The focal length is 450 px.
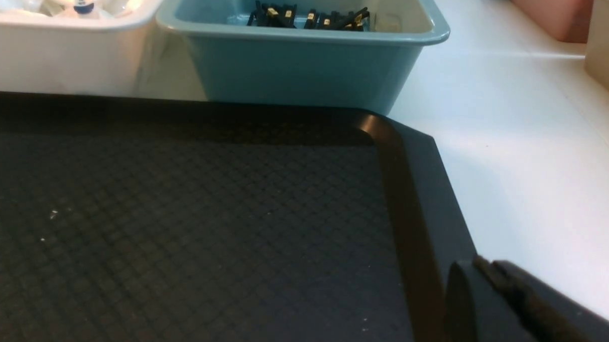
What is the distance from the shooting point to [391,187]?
33.4 centimetres

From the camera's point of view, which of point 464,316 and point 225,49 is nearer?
point 464,316

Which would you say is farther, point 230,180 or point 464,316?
point 230,180

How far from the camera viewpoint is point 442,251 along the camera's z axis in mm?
258

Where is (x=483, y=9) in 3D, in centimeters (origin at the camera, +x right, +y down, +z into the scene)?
(26.4, -23.8, 67.0)

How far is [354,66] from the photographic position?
0.38 metres

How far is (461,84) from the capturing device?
486 mm

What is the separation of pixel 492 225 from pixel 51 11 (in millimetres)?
418

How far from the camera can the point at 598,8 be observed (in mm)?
487

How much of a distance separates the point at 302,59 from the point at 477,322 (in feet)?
1.03

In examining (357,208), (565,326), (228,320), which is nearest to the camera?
(565,326)

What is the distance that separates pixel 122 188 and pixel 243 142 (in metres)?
0.10

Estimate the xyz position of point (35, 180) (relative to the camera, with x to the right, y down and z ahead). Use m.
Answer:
(-0.195, 0.007, 0.338)

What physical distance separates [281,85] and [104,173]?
0.16 m

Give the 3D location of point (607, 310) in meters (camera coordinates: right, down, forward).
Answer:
(0.184, 0.085, 0.272)

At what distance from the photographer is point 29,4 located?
42.6cm

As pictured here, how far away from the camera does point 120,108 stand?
405mm

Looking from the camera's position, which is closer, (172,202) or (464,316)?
(464,316)

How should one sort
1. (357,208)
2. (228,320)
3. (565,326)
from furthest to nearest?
1. (357,208)
2. (228,320)
3. (565,326)

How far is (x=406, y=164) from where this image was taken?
0.33m

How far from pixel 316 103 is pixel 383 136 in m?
0.07

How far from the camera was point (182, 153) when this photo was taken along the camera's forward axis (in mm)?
367

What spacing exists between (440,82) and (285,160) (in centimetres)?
22.2
